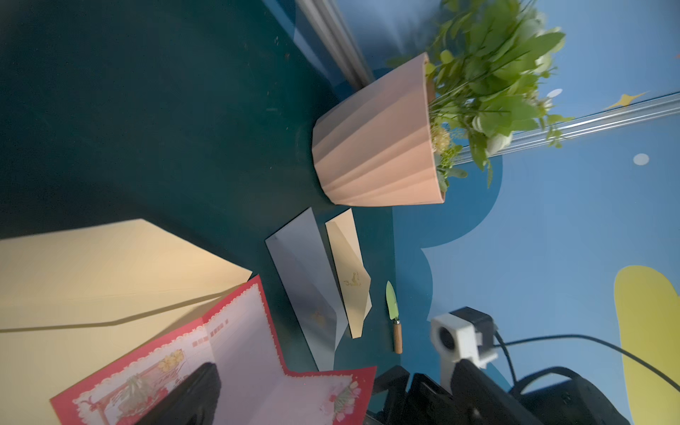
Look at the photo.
**Question:** Can the hand, opened 100 mm, get around the cream envelope at pixel (352, 276)?
Options: No | Yes
**Answer:** Yes

**Question:** Report the depth value at the cream envelope at pixel (352, 276).
Options: 786 mm | 423 mm
**Answer:** 423 mm

**Question:** Estimate depth: the paper at pixel (294, 245).
Options: 327 mm | 83 mm | 165 mm
**Answer:** 327 mm

